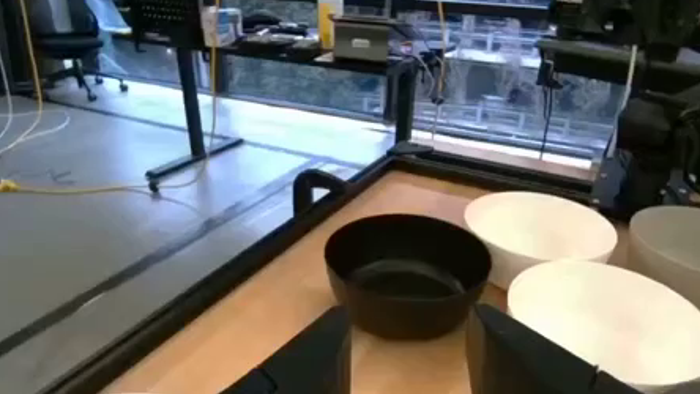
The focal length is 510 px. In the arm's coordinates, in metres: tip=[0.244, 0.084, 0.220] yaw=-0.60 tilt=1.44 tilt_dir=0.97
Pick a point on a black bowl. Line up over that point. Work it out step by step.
Black bowl: pixel (407, 273)
Going straight down, the gripper lands: below the picture
Offset right in the picture ≈ 0.043 m
Offset up in the picture ≈ 0.384 m
Picture right, in the arm's axes = (cos(yaw), sin(yaw)) = (cos(-0.60), sin(-0.60)) = (0.825, -0.565)
Picture up, in the arm's axes = (-sin(yaw), cos(yaw)) = (0.565, 0.825)
Move = offset right × picture right + offset up × picture up = 0.043 × (0.825, -0.565) + 0.384 × (0.565, 0.825) = (0.252, 0.293) m
Goal = tip + move = (0.244, 0.084) + (0.252, 0.293) = (0.496, 0.377) m
Length of the move = √(0.252² + 0.293²) = 0.386 m
Lined up before the move (within 0.02 m)? 0.386 ≥ 0.02, so no
